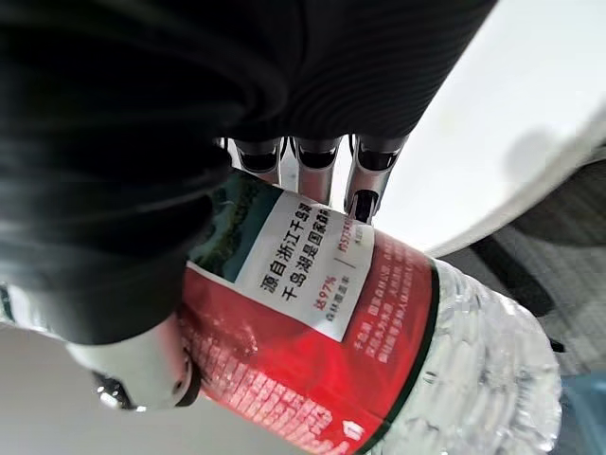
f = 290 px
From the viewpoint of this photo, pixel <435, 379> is 3.1 in away.
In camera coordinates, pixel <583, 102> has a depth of 5.5 in.
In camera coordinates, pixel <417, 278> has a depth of 3.6 in.
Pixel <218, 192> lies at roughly 3.6 in from the camera.
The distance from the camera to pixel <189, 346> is 3.3 in.
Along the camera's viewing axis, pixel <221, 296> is 3.2 in out.
